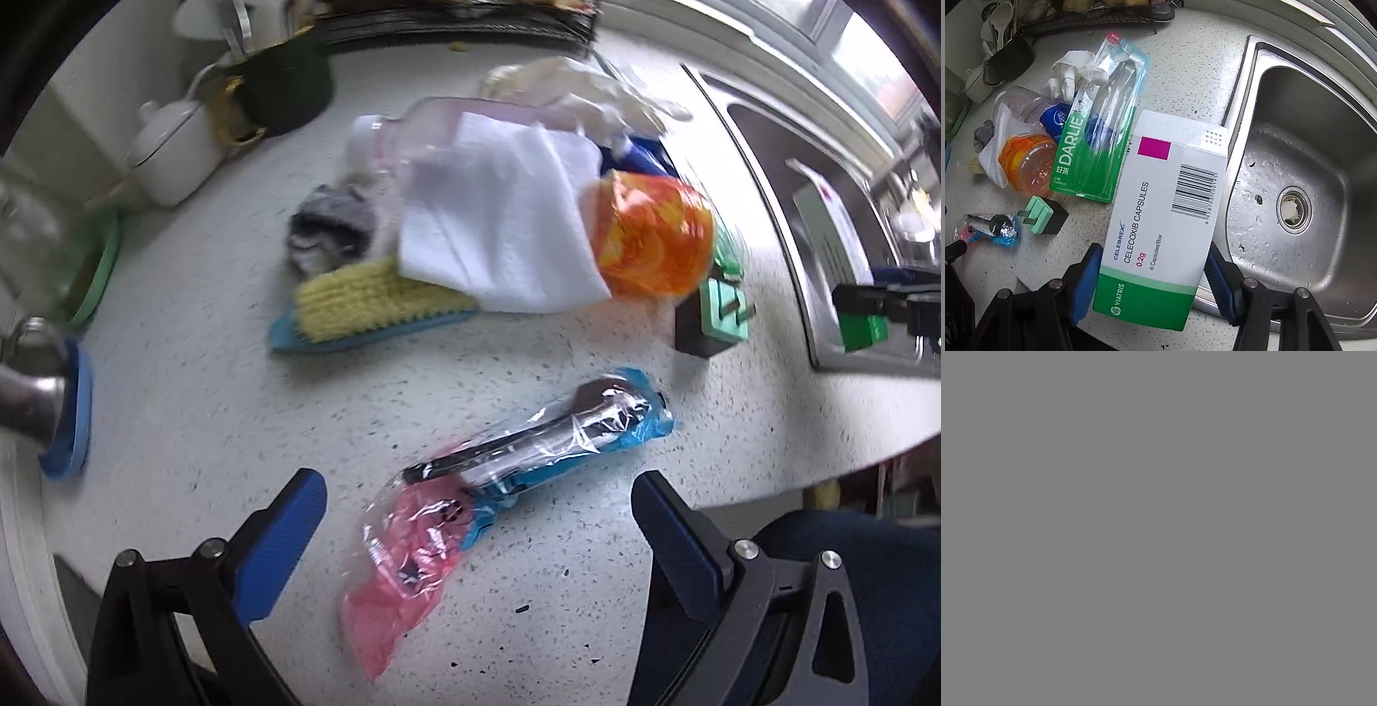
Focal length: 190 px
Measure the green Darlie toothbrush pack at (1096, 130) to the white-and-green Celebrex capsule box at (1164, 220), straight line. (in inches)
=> 4.9
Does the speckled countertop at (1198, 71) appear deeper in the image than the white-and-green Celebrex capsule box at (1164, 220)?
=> yes
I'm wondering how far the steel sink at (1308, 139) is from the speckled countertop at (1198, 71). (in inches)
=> 12.7
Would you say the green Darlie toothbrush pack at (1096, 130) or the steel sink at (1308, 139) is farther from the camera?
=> steel sink
